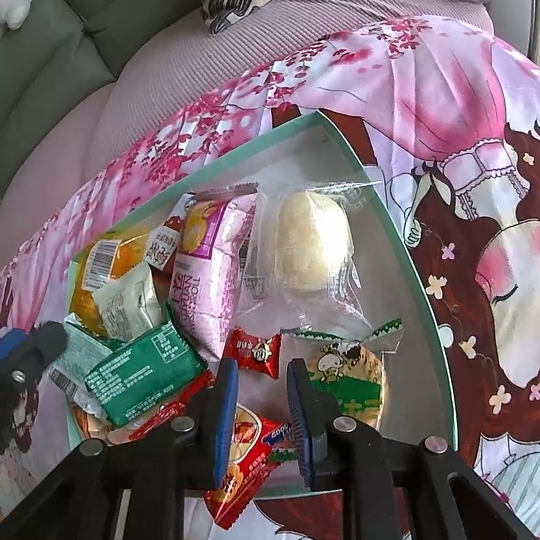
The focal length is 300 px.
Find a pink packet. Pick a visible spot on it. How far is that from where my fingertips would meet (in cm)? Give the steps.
Where the fingertips would meet: pixel (260, 370), depth ≈ 12.9 cm
Pink packet: pixel (204, 285), depth ≈ 16.8 cm
Forward = object depth − fingertip depth = 16.8 − 12.9 = 3.9 cm
Right of the fingertips ≈ -3.1 cm
Down from the fingertips ≈ -3.8 cm
Straight-line distance = √(forward² + right² + down²) = √(3.9² + (-3.1)² + (-3.8)²) = 6.3 cm
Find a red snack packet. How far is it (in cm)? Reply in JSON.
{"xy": [256, 436], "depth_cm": 14.0}
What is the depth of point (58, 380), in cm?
18.6
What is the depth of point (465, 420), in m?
0.120
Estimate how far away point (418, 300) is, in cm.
13.5
